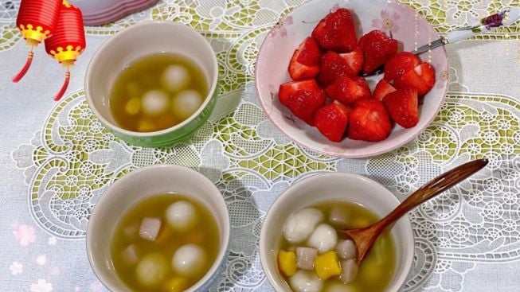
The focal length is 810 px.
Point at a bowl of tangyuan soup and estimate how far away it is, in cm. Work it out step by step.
Pixel: (154, 83)
Edge pixels: (88, 104), (216, 63)
Span in the image = sqrt((216 - 88)^2 + (104 - 63)^2) = 134 px
True span ≈ 11.4 cm
Distance from the camera = focal length * true span / span in the image = 810 * 11.4 / 134 = 68.9 cm
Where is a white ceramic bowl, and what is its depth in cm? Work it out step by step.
Pixel: (136, 50)
Edge pixels: (85, 95), (216, 56)
Span in the image = sqrt((216 - 85)^2 + (95 - 56)^2) = 137 px
True span ≈ 11.5 cm
Distance from the camera = focal length * true span / span in the image = 810 * 11.5 / 137 = 68.0 cm
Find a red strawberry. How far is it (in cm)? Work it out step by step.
Pixel: (336, 32)
Edge pixels: (318, 44), (353, 21)
Span in the image = sqrt((353 - 318)^2 + (44 - 21)^2) = 42 px
True span ≈ 3.6 cm
Distance from the camera = focal length * true span / span in the image = 810 * 3.6 / 42 = 69.4 cm
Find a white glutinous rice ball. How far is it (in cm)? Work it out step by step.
Pixel: (301, 224)
Edge pixels: (285, 238), (318, 210)
Span in the image = sqrt((318 - 285)^2 + (238 - 210)^2) = 43 px
True span ≈ 3.3 cm
Distance from the camera = focal length * true span / span in the image = 810 * 3.3 / 43 = 62.2 cm
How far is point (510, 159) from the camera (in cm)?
65.9
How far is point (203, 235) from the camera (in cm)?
62.9
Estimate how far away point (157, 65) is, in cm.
71.3
